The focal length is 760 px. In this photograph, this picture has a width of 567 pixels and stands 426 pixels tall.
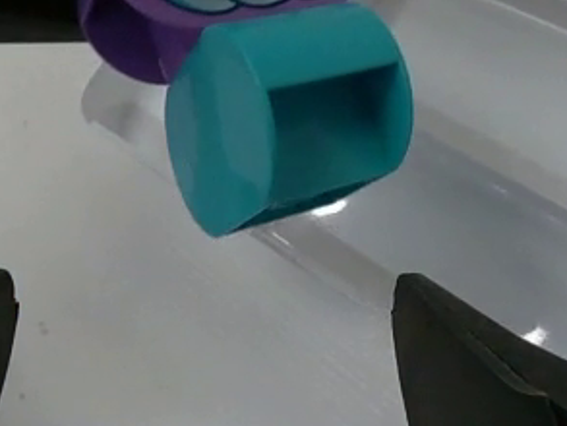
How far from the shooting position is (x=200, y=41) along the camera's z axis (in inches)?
6.06

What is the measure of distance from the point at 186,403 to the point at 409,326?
0.902ft

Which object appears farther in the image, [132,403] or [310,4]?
[132,403]

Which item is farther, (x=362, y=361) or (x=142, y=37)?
(x=362, y=361)

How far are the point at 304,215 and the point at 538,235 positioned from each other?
112 mm

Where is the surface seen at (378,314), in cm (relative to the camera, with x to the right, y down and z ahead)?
(4.4, 4.8, 36.6)

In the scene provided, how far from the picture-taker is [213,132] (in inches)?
6.33

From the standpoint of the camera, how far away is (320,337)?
37.6cm

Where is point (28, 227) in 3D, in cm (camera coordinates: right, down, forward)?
(-15.7, 0.9, 45.6)

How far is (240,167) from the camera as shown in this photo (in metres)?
0.153

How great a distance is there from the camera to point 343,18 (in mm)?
150

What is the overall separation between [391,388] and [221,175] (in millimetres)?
225

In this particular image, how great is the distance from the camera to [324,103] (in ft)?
0.511

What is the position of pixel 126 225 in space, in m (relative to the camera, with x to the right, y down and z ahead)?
(-0.090, 0.007, 0.430)

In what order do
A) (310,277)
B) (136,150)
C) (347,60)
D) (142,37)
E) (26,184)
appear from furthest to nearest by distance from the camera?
(26,184)
(136,150)
(310,277)
(142,37)
(347,60)

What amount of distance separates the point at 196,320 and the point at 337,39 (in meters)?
0.276

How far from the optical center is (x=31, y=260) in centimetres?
45.0

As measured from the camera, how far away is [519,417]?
8.6cm

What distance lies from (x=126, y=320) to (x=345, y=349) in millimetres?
125

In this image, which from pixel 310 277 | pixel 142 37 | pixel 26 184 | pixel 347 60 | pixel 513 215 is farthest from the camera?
pixel 26 184

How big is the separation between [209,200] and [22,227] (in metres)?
0.321

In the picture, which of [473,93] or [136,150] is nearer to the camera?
[473,93]

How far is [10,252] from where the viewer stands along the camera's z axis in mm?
457
